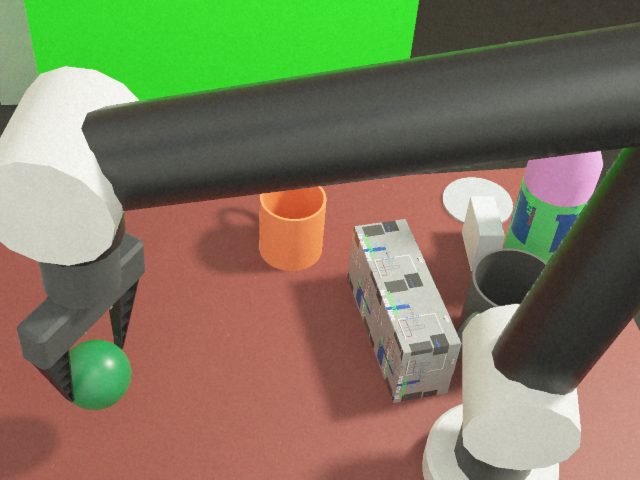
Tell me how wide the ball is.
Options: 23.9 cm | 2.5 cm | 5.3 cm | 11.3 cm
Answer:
5.3 cm
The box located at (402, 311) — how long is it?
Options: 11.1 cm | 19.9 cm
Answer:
19.9 cm
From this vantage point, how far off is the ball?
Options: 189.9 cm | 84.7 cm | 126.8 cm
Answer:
84.7 cm
